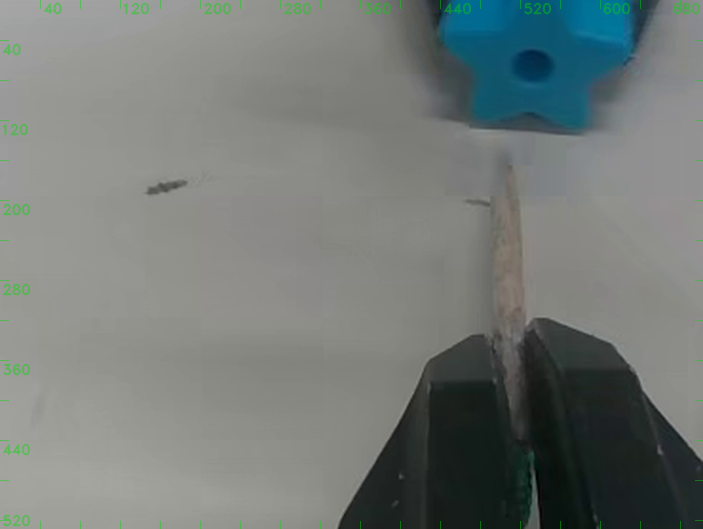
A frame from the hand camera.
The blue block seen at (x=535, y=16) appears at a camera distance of five inches.
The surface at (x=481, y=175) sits five inches from the camera.
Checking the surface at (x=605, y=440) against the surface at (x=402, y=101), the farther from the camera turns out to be the surface at (x=402, y=101).
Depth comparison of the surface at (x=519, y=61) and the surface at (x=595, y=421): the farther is the surface at (x=519, y=61).
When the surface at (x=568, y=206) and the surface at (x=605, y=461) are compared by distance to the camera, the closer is the surface at (x=605, y=461).
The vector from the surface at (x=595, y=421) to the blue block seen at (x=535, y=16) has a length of three inches.
